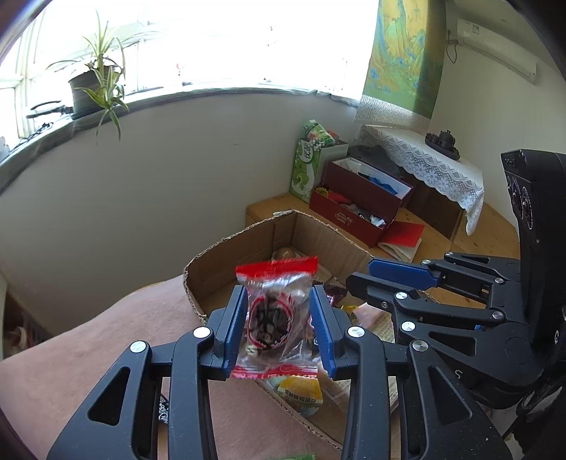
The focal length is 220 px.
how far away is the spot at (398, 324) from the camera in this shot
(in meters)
0.093m
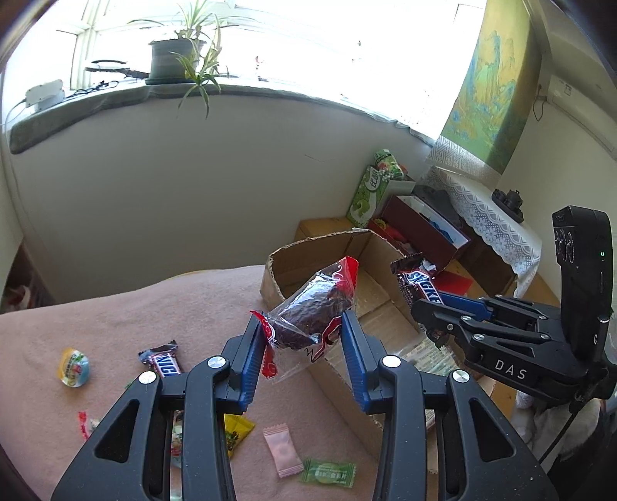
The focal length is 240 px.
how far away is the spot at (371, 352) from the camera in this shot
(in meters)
0.084m
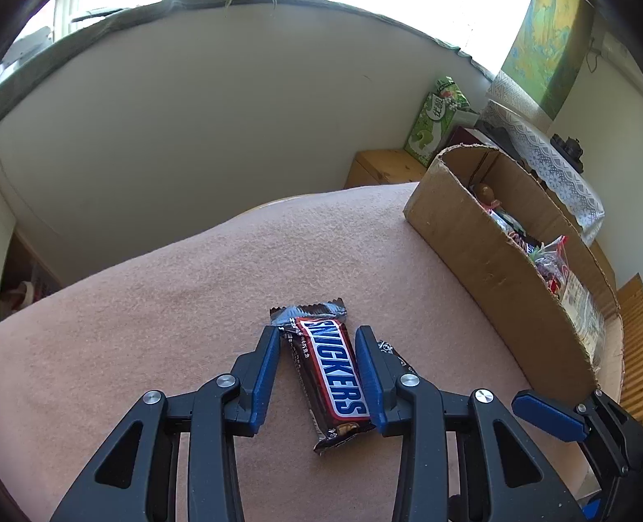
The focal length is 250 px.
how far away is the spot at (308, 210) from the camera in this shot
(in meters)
0.182m
